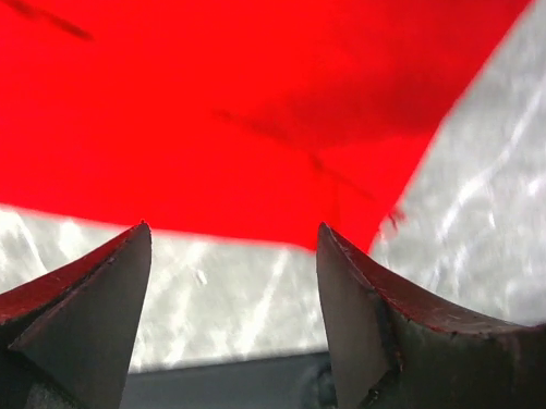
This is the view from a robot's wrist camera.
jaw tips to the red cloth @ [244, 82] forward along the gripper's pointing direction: 9.6 cm
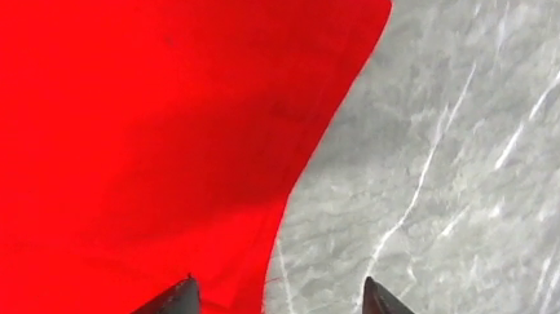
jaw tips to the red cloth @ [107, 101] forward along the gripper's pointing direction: 6.5 cm
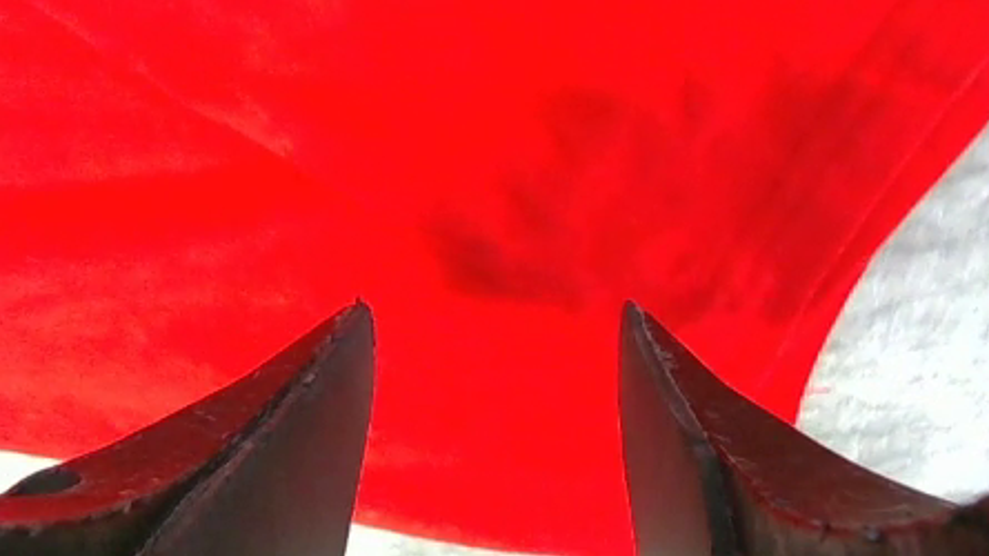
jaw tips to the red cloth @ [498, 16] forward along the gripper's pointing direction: 4.2 cm
